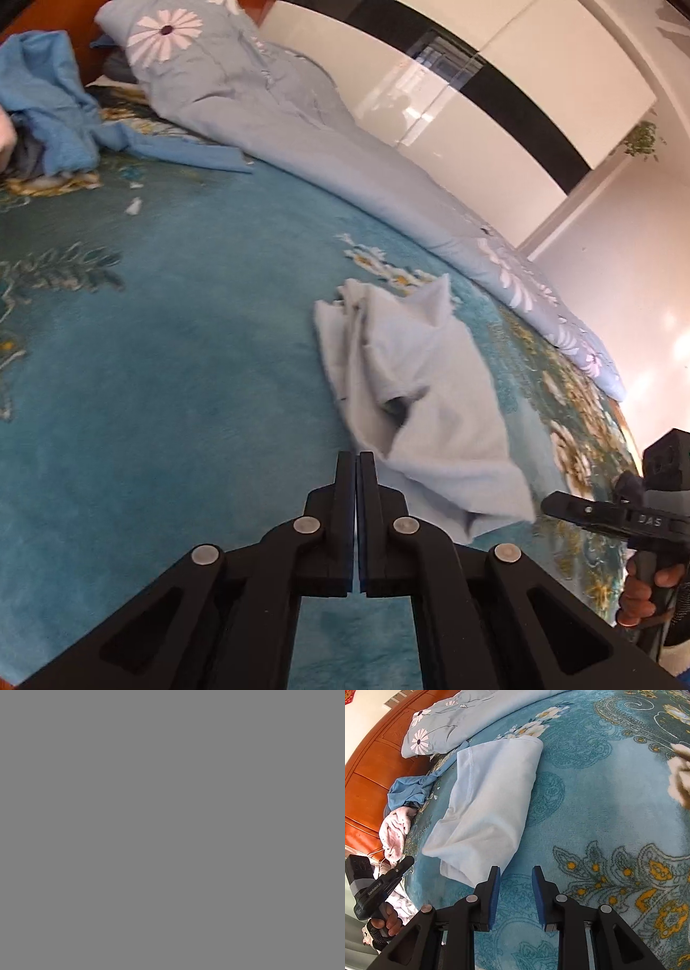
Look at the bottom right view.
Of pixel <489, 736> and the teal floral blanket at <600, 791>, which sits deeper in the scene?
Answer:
Pixel <489, 736>, I'd say.
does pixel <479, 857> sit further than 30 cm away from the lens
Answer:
No
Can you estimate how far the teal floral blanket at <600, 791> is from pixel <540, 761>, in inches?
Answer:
About 4.8 in, straight-line.
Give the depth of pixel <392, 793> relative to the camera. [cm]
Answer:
I'd say 52.5 cm.
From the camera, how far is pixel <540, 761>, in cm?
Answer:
The depth is 22.9 cm.
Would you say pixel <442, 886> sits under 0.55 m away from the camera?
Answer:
Yes
